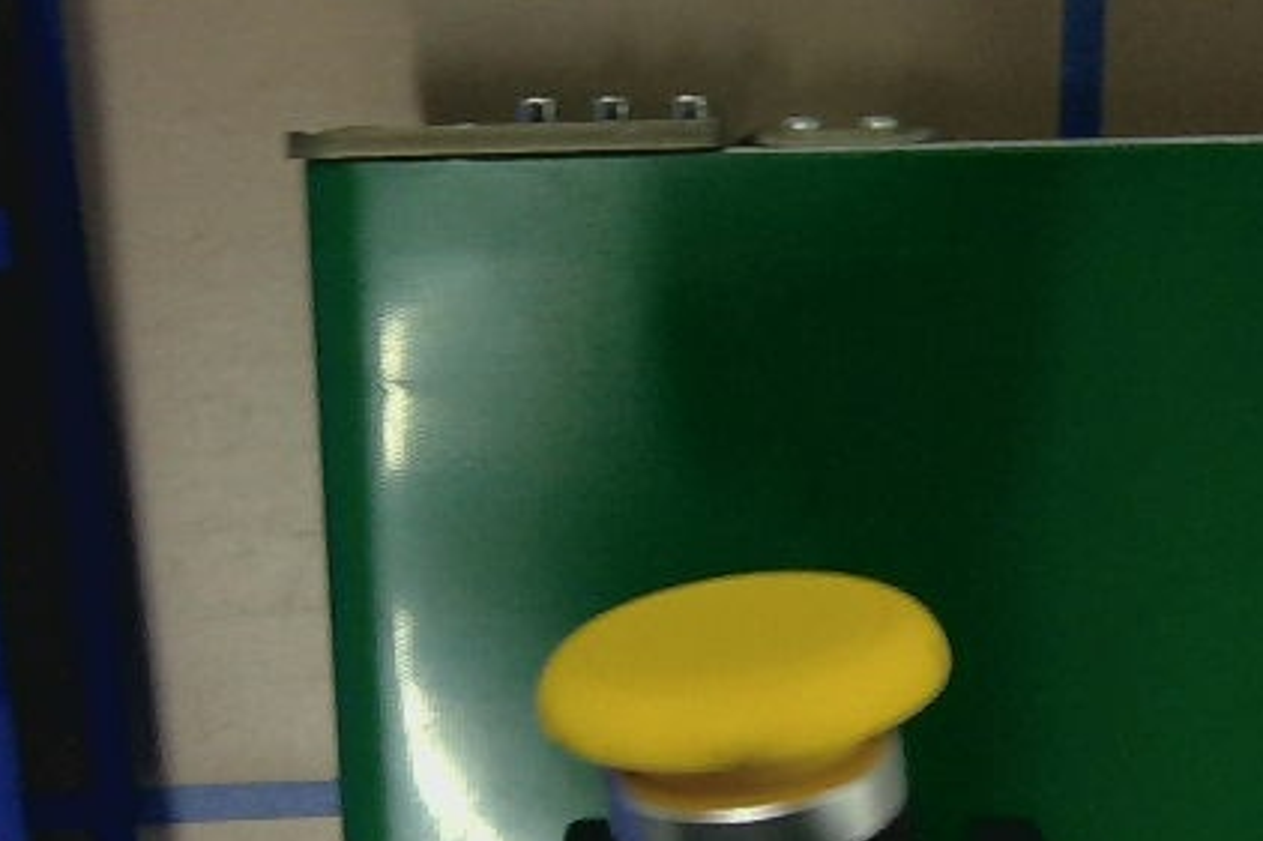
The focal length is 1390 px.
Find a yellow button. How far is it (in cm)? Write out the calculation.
Position in the image: (755, 674)
Edges: (543, 674), (947, 674)
Apparent size = 947 - 543 = 404 px
Real size ≈ 4.1 cm
Depth = focal length × real size / apparent size = 1390 × 4.1 / 404 = 14.1 cm
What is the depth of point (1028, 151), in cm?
25.6
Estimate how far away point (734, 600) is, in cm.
14.8
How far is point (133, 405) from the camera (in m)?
0.334
